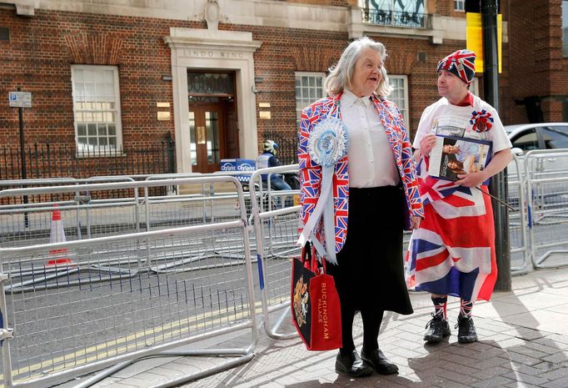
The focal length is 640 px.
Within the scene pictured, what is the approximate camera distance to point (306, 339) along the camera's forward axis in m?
3.88

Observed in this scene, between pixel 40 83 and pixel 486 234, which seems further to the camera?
pixel 40 83

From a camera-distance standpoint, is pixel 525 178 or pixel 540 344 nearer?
pixel 540 344

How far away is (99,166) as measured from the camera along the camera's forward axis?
17.0m

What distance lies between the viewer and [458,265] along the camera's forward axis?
4.57 meters

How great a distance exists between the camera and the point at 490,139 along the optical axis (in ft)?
15.1

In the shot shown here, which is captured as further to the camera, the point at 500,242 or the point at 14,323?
the point at 500,242

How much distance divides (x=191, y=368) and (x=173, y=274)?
2.11 feet

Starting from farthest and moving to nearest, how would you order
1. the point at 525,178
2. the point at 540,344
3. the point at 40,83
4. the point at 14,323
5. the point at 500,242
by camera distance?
the point at 40,83 > the point at 525,178 > the point at 500,242 > the point at 540,344 > the point at 14,323

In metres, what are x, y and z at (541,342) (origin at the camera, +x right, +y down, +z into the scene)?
(1.79, 1.03, 4.43)

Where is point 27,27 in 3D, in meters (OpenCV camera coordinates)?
(-6.46, -4.19, 16.02)

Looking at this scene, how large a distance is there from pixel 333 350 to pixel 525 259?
3.58 m

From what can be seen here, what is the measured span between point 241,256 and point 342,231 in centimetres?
117

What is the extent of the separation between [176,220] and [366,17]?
15099 millimetres

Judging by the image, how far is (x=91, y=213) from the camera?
25.6ft

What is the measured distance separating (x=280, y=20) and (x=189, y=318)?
16484 millimetres

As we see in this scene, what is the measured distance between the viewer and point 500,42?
6039mm

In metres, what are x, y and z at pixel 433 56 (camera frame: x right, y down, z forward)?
(5.35, -4.92, 22.81)

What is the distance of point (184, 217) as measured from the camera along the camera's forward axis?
8180mm

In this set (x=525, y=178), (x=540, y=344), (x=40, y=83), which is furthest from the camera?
(x=40, y=83)

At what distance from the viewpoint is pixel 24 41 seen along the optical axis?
16000 millimetres

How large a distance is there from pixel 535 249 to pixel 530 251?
0.25 m

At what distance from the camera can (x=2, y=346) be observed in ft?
11.6
